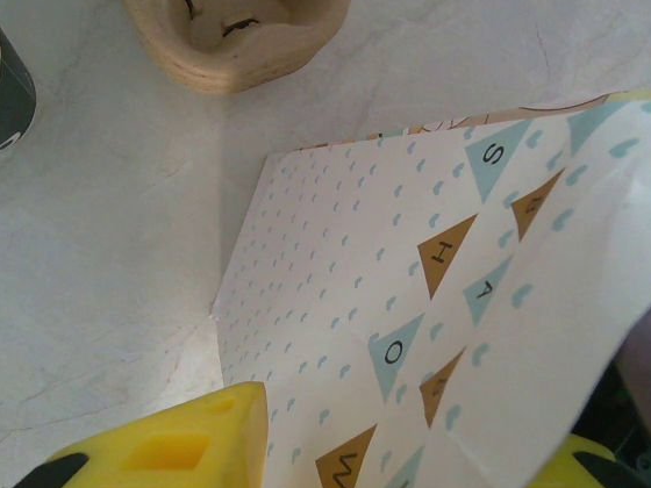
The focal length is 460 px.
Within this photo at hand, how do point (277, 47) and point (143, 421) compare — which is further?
point (277, 47)

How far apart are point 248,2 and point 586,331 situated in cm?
25.1

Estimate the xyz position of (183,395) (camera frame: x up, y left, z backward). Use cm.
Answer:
(-9.6, 9.0, -29.1)

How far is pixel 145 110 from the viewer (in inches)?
10.60

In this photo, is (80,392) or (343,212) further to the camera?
(80,392)

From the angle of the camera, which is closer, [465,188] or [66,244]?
[465,188]

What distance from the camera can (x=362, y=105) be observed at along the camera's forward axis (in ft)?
1.028

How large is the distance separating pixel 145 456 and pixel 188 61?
17.9 centimetres

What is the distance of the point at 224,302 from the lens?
0.268m

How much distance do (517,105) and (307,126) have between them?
0.175 meters

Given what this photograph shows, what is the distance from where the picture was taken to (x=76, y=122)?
0.258 m

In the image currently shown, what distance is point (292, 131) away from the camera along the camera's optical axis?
29.9cm

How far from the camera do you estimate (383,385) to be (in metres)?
0.091

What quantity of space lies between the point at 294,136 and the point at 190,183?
0.074 metres

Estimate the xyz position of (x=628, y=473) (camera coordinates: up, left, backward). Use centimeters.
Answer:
(-3.0, -3.9, -5.9)

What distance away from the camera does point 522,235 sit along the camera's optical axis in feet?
0.235

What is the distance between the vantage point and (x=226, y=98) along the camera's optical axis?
11.16 inches

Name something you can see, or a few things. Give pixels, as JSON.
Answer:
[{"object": "dark band", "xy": [15, 91]}]
